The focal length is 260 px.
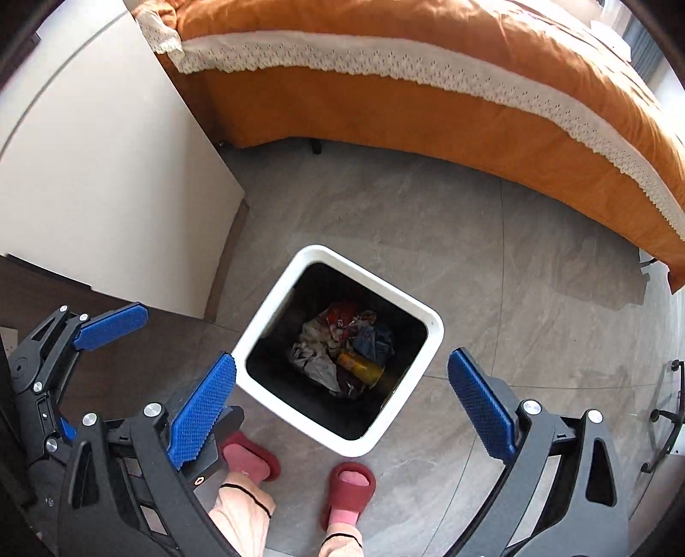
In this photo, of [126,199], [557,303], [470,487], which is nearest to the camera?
[126,199]

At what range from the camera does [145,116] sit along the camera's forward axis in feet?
0.793

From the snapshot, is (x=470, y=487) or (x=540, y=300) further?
(x=540, y=300)

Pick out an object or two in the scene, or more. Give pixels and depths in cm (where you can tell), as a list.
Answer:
- bags (315,364): 49.0 cm
- can (360,364): 49.9 cm
- grey tile floor (514,257): 60.8 cm
- white cabinet (94,172)
- orange-covered bed (428,86): 35.3 cm

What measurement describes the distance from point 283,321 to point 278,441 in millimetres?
373

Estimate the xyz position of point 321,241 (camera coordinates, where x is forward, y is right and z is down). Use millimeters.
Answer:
(654, -51, -102)

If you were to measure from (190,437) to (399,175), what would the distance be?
744 mm

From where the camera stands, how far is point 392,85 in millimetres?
376

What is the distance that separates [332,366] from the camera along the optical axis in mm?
503

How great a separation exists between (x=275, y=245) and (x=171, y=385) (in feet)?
1.627

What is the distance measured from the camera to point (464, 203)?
2.150 feet

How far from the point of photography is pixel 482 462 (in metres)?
0.484

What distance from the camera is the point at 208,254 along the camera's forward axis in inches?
20.63

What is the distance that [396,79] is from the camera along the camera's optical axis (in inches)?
14.06

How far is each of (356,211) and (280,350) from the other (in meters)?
0.403

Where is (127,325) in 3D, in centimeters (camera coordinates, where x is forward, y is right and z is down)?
(13.0, -14.2, 2.9)

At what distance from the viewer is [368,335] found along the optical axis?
1.650 feet
